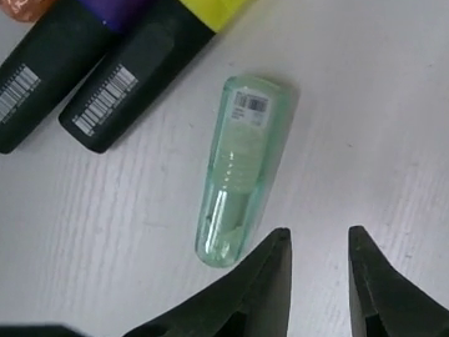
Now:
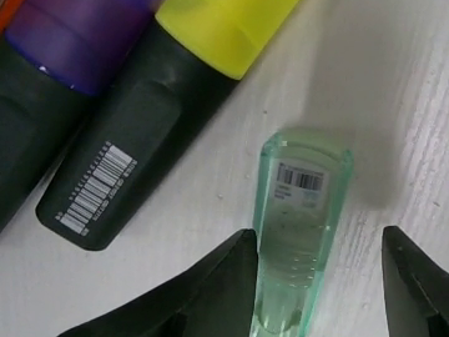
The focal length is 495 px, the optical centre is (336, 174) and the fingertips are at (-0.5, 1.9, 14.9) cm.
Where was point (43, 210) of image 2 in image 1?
[64, 116]
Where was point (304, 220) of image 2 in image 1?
[251, 135]
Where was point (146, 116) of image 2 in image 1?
[150, 49]
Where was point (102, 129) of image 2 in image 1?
[119, 55]
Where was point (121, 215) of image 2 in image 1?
[120, 123]
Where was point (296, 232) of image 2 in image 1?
[245, 144]
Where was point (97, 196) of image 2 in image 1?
[106, 105]
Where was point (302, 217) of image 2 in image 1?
[250, 133]
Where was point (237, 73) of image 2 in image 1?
[215, 26]
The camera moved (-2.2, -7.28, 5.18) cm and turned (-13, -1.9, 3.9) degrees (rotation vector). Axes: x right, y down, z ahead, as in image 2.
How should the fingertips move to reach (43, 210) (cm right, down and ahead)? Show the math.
Same point in image 1: (64, 116)
Lens distortion: small
Without the rotation = (64, 116) rotated by (13, 1.9, -3.9) degrees = (65, 18)
Parallax in y = 18 - 210 = -192 px
Pixels from centre = 18 - 174 = -156 px
Depth = (focal length × move down - pixels from centre × move ahead) / parallax = (495 × (-7.28) - (-156) × 5.18) / (-192) = (-3603.6 - (-808.08)) / (-192) = -2795.52 / (-192) = 14.6 cm
Right of the camera = (x - centre x) × depth / focal length = (43 - 336) × 14.6 / 495 = -8.6 cm
Down from the camera = (y - centre y) × depth / focal length = (210 - 174) × 14.6 / 495 = 1.1 cm
Offset = (right, down, depth) - fingertips = (-8.6, 1.1, 14.6) - (-0.5, 1.9, 14.9) = (-8.1, -0.8, -0.3) cm
If I closed now, would that point be between the fingertips? no
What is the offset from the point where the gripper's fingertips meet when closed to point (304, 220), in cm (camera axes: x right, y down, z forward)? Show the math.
Same point in image 1: (251, 135)
Lens distortion: small
Without the rotation = (251, 135) rotated by (13, 1.9, -3.9) degrees = (258, 24)
Parallax in y = 24 - 220 = -196 px
Pixels from centre = 24 - 174 = -150 px
Depth = (focal length × move down - pixels from centre × move ahead) / parallax = (495 × (-7.28) - (-150) × 5.18) / (-196) = (-3603.6 - (-777)) / (-196) = -2826.6 / (-196) = 14.4 cm
Right of the camera = (x - centre x) × depth / focal length = (304 - 336) × 14.4 / 495 = -0.9 cm
Down from the camera = (y - centre y) × depth / focal length = (220 - 174) × 14.4 / 495 = 1.3 cm
Offset = (right, down, depth) - fingertips = (-0.9, 1.3, 14.4) - (-0.5, 1.9, 14.9) = (-0.4, -0.6, -0.5) cm
If I closed now, would that point be between the fingertips? yes
